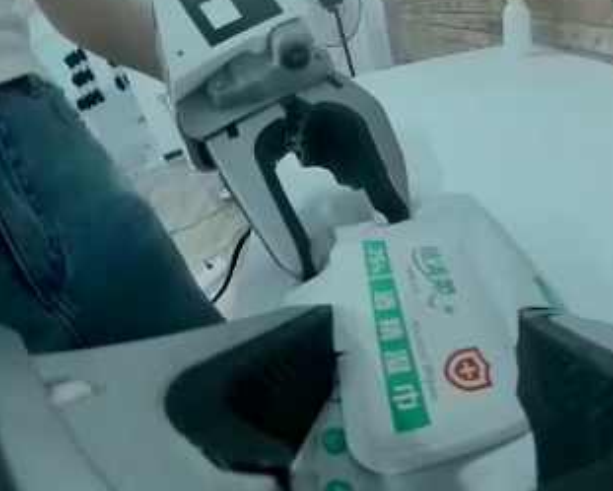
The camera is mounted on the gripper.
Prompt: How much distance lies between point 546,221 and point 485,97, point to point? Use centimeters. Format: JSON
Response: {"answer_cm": 27.5}

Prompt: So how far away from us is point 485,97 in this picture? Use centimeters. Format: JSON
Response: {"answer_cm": 33.6}

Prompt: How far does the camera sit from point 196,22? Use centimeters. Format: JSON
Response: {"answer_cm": 13.7}

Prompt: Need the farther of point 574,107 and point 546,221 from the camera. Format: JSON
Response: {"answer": "point 574,107"}

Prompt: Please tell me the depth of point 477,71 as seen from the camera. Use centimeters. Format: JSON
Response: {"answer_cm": 42.8}

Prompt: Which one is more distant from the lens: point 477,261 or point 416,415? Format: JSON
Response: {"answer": "point 477,261"}

